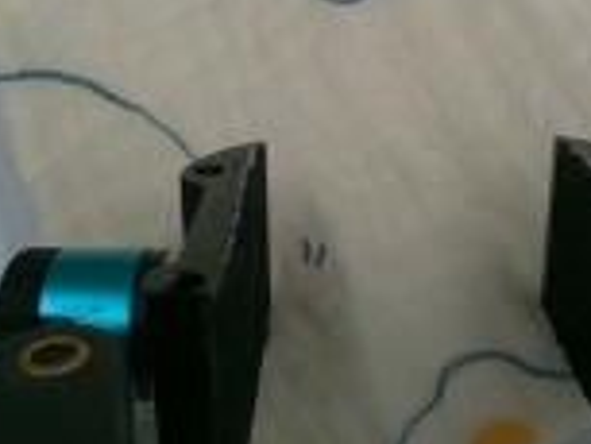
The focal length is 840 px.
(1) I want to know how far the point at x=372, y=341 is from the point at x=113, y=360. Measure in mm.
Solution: 51 mm
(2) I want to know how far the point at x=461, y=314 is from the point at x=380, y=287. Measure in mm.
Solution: 11 mm
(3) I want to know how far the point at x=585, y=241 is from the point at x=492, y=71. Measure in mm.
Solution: 48 mm
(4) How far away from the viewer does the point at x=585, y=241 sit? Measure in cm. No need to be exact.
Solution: 8 cm
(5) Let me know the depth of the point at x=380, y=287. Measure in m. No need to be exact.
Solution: 0.11 m
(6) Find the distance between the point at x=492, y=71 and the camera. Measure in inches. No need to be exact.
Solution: 5 in
